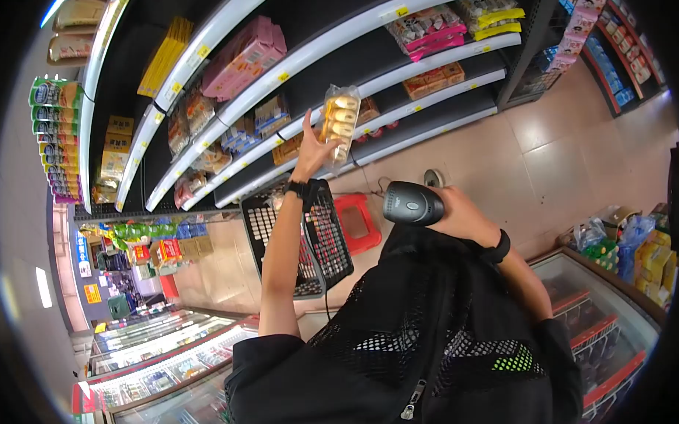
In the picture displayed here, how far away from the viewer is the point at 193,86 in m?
0.53

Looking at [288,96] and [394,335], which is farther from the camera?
[288,96]

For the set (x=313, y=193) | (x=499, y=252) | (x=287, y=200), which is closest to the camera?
(x=499, y=252)

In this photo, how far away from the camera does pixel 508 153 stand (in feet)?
3.59

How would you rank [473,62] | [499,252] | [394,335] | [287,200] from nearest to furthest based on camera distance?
[394,335] → [499,252] → [287,200] → [473,62]

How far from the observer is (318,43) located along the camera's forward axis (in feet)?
1.23

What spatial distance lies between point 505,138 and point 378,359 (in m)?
1.48

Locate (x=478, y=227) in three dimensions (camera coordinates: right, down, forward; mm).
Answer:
(211, 25, 297)

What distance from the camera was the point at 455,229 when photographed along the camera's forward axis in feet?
1.02

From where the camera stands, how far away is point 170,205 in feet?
3.79

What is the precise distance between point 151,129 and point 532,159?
71.90 inches

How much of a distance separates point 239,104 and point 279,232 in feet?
1.16

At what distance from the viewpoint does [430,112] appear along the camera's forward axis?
3.587 ft

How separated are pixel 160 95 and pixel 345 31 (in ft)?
1.39

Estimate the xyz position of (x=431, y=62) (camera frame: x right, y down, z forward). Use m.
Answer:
(0.261, -0.417, 0.499)

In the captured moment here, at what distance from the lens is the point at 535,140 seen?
0.99 m

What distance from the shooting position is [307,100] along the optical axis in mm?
681

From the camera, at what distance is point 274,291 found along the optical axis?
35.8 centimetres

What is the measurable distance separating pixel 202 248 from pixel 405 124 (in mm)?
2495

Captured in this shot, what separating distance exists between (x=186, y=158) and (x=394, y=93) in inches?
32.07

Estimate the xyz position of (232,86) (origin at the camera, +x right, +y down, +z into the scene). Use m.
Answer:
(-0.254, -0.292, 0.431)
